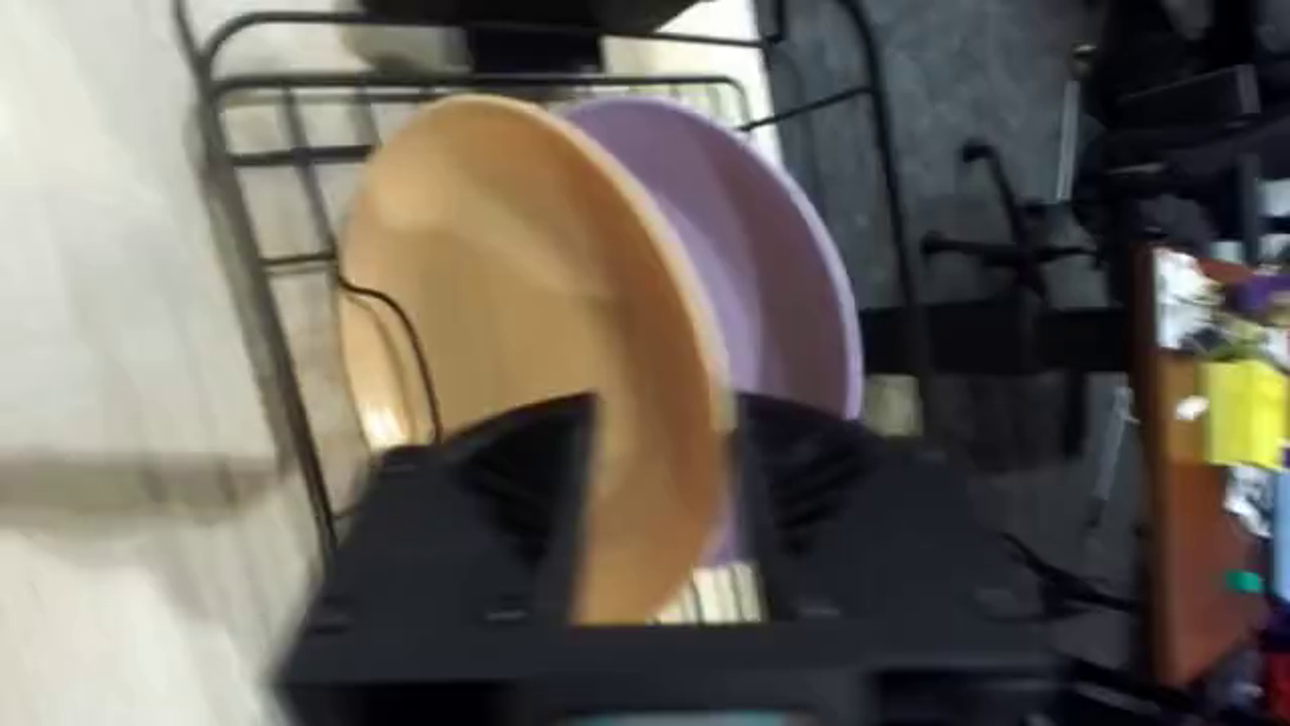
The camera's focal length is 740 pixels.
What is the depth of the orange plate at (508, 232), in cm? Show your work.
Real span ~ 15.2 cm
Edge pixels: (417, 113), (703, 550)
Apparent span = sqrt((703 - 417)**2 + (550 - 113)**2) = 522 px
Distance from the camera = focal length * real span / apparent span = 740 * 15.2 / 522 = 21.5 cm
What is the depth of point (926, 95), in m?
2.260
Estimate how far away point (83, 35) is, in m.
0.249
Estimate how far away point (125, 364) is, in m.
0.253
